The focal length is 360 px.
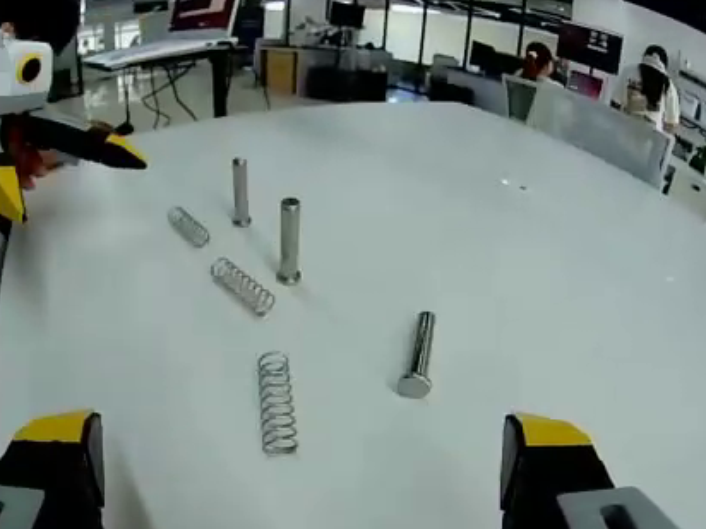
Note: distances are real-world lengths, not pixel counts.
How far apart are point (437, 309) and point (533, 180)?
395 millimetres

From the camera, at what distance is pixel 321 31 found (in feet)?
13.685

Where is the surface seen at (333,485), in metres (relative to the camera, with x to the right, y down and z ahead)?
(-0.005, 0.093, 0.133)

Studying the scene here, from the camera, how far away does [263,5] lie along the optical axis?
428.9cm

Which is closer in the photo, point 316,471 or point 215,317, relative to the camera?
point 316,471

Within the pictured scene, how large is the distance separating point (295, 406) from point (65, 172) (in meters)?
0.473

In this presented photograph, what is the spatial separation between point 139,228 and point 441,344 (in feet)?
0.851

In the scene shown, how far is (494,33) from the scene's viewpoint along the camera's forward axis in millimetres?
4038

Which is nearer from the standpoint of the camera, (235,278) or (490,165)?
(235,278)

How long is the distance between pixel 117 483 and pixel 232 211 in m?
0.252

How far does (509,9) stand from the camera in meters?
3.784

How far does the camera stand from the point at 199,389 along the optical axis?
16.1 cm

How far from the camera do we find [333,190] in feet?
1.228

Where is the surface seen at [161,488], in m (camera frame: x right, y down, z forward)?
(-0.075, 0.095, 0.115)

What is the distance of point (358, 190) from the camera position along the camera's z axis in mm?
383

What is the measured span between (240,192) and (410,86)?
5232 mm

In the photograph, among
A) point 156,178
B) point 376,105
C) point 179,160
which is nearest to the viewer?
point 156,178

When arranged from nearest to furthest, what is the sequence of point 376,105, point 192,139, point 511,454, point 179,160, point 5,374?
1. point 511,454
2. point 5,374
3. point 179,160
4. point 192,139
5. point 376,105

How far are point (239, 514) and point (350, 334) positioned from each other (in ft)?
0.388

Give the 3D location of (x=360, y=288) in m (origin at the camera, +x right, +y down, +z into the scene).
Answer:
(0.005, 0.016, 0.245)

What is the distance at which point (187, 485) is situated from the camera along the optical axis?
0.119 metres

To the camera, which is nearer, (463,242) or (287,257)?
(287,257)

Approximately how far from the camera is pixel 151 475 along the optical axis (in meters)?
0.119
